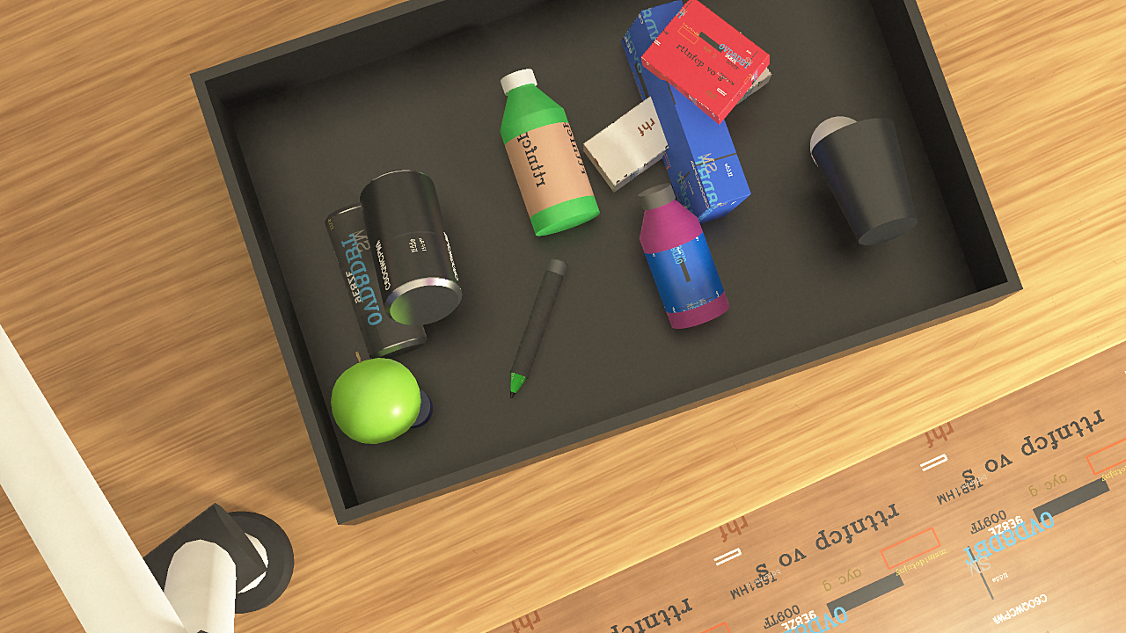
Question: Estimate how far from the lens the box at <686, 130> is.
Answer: Its depth is about 5.6 feet.

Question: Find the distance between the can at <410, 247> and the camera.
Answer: Maybe 5.4 feet.

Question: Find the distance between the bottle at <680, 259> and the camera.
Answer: The depth is 5.6 feet.

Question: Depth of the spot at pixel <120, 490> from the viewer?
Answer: Maybe 5.8 feet.

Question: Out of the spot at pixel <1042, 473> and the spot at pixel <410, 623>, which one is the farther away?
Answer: I think the spot at pixel <1042, 473>.

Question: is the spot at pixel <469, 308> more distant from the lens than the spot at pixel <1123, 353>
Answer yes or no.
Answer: no

